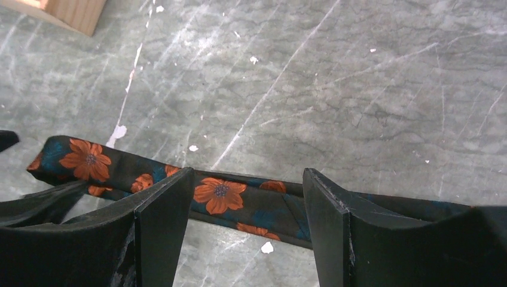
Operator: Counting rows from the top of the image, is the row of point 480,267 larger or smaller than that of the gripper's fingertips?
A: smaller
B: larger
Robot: B
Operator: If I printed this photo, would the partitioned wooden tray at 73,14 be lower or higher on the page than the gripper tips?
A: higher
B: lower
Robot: A
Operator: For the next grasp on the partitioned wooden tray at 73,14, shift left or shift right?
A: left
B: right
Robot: A
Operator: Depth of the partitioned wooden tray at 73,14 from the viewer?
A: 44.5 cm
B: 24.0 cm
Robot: B
